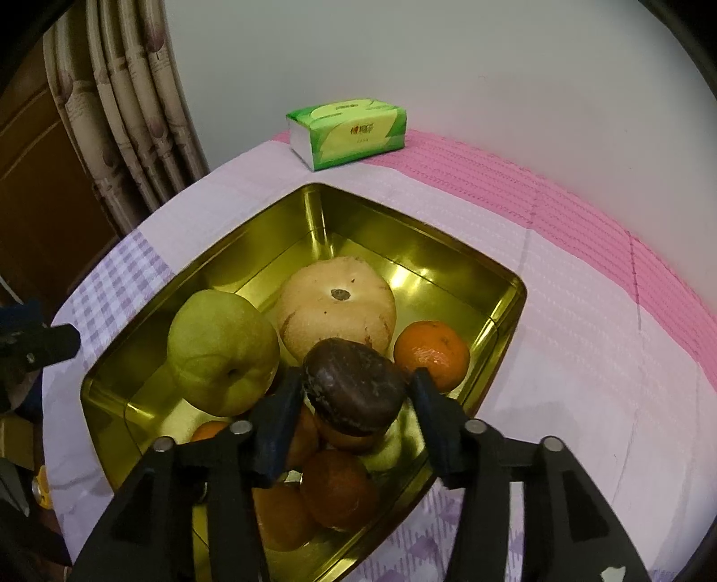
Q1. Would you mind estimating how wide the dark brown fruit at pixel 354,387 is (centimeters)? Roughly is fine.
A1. 4 centimeters

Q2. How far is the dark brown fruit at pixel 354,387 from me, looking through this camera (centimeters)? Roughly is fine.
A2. 9 centimeters

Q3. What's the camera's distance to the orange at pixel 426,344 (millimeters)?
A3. 132 millimeters

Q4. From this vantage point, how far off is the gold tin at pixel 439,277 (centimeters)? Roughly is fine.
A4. 18 centimeters

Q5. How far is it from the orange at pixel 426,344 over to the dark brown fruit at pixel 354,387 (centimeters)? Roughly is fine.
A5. 6 centimeters

